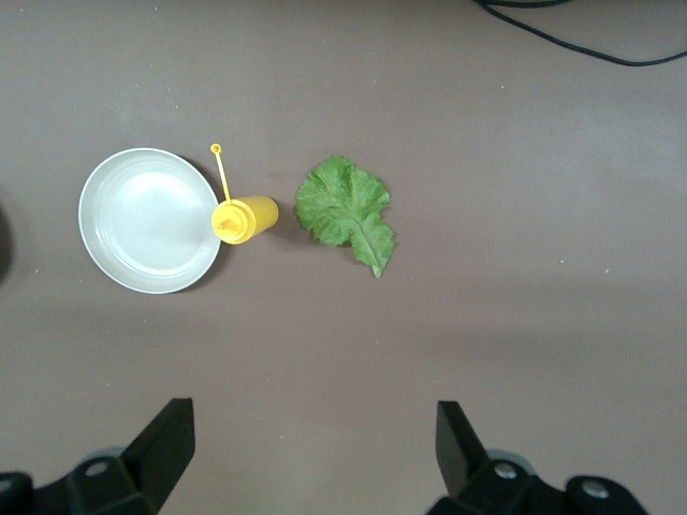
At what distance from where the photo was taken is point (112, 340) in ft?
2.036

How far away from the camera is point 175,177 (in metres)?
0.566

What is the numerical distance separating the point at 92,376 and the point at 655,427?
854mm

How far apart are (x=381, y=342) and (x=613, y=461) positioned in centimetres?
40.2

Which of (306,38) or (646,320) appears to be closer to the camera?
(306,38)

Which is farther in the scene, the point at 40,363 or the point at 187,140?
the point at 40,363

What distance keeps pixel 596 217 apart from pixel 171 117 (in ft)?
1.952

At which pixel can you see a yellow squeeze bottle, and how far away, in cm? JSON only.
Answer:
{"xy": [245, 218], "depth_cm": 42.8}

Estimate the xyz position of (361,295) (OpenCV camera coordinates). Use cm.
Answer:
(2.1, 5.2, 59.5)

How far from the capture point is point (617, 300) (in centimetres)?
58.3

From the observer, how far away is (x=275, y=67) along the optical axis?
0.545 metres

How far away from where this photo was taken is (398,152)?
0.559 m

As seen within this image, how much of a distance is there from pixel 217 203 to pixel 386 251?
23.7cm

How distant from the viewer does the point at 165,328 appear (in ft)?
2.016

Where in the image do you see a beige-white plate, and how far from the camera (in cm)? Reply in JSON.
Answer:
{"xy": [150, 219], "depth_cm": 58.0}

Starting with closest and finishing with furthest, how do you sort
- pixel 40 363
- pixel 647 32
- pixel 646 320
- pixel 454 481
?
1. pixel 454 481
2. pixel 647 32
3. pixel 646 320
4. pixel 40 363

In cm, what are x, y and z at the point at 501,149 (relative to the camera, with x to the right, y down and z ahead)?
(20.8, -14.7, 55.3)

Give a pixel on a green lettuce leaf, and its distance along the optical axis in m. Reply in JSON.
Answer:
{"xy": [346, 209], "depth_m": 0.561}

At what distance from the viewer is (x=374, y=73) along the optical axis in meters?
0.542

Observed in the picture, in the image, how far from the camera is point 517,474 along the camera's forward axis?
102 mm
